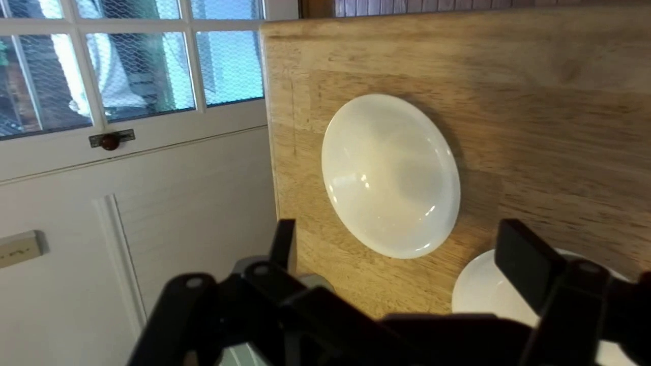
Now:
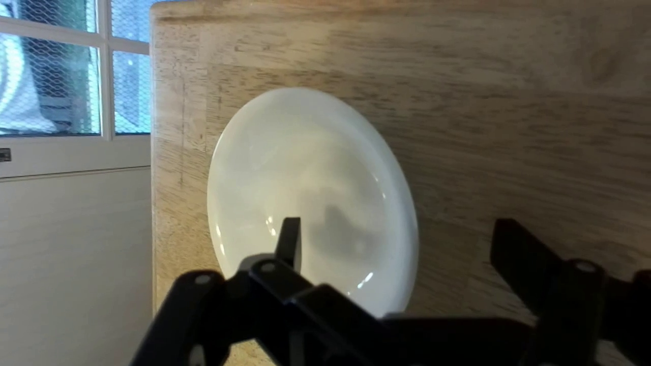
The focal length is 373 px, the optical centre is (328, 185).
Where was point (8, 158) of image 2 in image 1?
[133, 137]
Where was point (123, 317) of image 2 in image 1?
[233, 259]
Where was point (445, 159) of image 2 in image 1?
[478, 130]
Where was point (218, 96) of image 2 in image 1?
[318, 92]
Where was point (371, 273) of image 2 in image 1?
[434, 206]
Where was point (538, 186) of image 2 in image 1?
[536, 146]
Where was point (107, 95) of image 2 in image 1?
[197, 73]
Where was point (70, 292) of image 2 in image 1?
[192, 240]
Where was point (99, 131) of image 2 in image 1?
[194, 105]
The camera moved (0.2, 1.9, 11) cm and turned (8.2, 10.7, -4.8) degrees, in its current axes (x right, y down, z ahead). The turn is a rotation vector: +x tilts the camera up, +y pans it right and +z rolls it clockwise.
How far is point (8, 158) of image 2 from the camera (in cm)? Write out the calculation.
In image 1: (133, 137)
Lens distortion: small
With the camera's turn undone = (133, 137) rotated by (-8.2, -10.7, 4.8) degrees = (40, 167)
Disparity in x = 40 - 8 = 32 px
Pixels from centre = 40 - 328 = -288 px
Depth = (focal length × move right - pixels from centre × move ahead) / disparity = (373 × 0.2 - (-288) × 11) / 32 = (74.6 - (-3168)) / 32 = 3242.6 / 32 = 101.3 cm
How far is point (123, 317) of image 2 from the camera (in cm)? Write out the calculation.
In image 1: (233, 259)
Lens distortion: small
With the camera's turn undone = (233, 259) rotated by (-8.2, -10.7, 4.8) degrees = (139, 312)
Disparity in x = 139 - 123 = 16 px
Pixels from centre = 139 - 328 = -189 px
Depth = (focal length × move right - pixels from centre × move ahead) / disparity = (373 × 0.2 - (-189) × 11) / 16 = (74.6 - (-2079)) / 16 = 2153.6 / 16 = 134.6 cm
